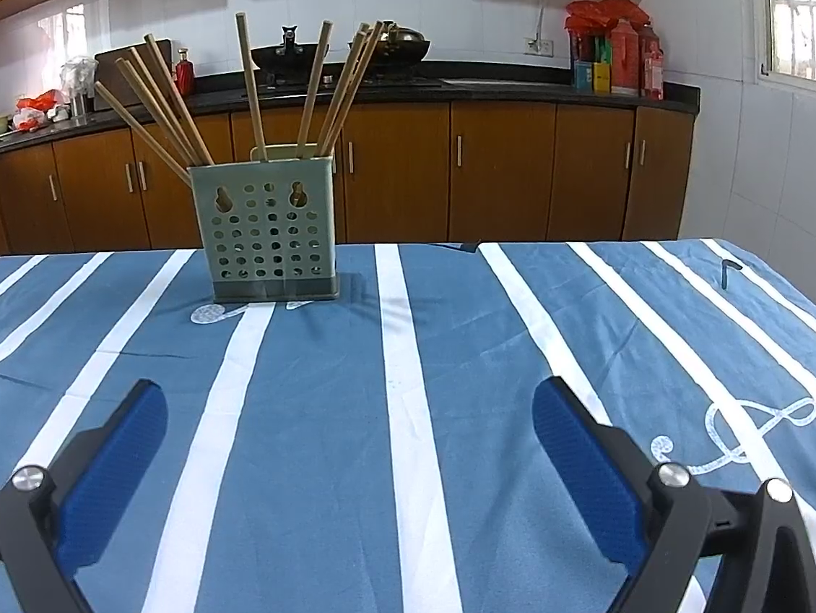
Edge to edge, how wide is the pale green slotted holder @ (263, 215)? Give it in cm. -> ~12.9 centimetres
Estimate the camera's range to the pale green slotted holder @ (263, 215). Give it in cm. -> ~40.1 centimetres
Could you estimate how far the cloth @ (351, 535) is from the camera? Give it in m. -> ~0.205 metres
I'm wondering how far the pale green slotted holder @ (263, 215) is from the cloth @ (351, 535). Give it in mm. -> ~284 millimetres
